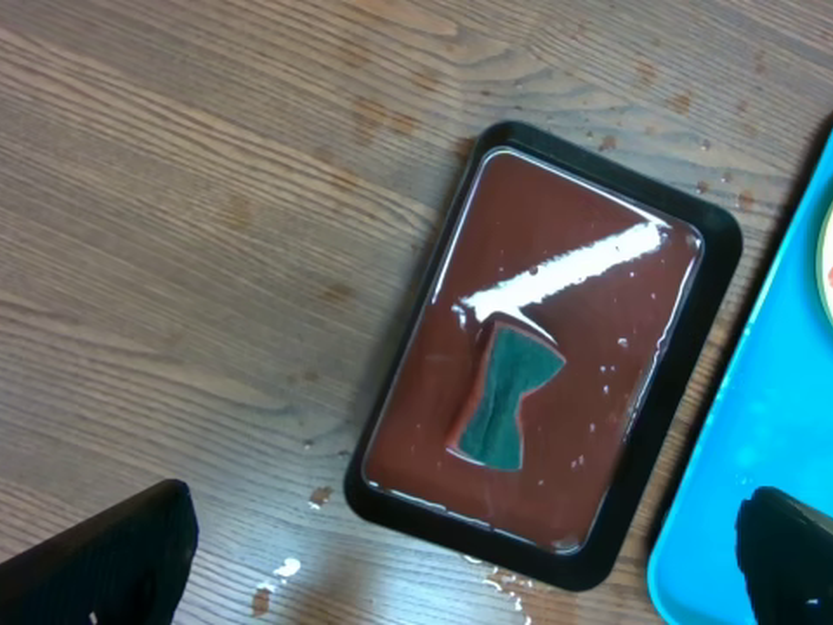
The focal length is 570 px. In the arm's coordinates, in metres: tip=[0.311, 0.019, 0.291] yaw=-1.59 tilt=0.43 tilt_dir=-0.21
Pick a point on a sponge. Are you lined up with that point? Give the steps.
Sponge: at (523, 361)
Going straight down, the gripper lands at: (429, 345)
Error right in the image ≈ 0.065 m
Error up in the image ≈ -0.011 m
Image right, in the arm's axes = (cos(yaw), sin(yaw)) = (cos(-1.59), sin(-1.59)) = (-0.019, -1.000)
Image up, in the arm's axes = (-sin(yaw), cos(yaw)) = (1.000, -0.019)
Move = error right · image right + error up · image up = 0.065 · (-0.019, -1.000) + (-0.011) · (1.000, -0.019) = (-0.012, -0.065) m
New position = tip + move = (0.311, 0.019) + (-0.012, -0.065) = (0.299, -0.046) m
Length of the move = √((-0.012)² + (-0.065)²) = 0.066 m
Lined up (within 0.02 m)? 0.066 ≥ 0.02, so no
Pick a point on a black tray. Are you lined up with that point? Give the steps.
Black tray: at (573, 572)
Going straight down, the gripper lands at: (429, 345)
Error right in the image ≈ 0.102 m
Error up in the image ≈ -0.157 m
Image right, in the arm's axes = (cos(yaw), sin(yaw)) = (cos(-1.59), sin(-1.59)) = (-0.019, -1.000)
Image up, in the arm's axes = (-sin(yaw), cos(yaw)) = (1.000, -0.019)
Move = error right · image right + error up · image up = 0.102 · (-0.019, -1.000) + (-0.157) · (1.000, -0.019) = (-0.159, -0.099) m
New position = tip + move = (0.311, 0.019) + (-0.159, -0.099) = (0.152, -0.080) m
Length of the move = √((-0.159)² + (-0.099)²) = 0.187 m
Lined up (within 0.02 m)? 0.187 ≥ 0.02, so no
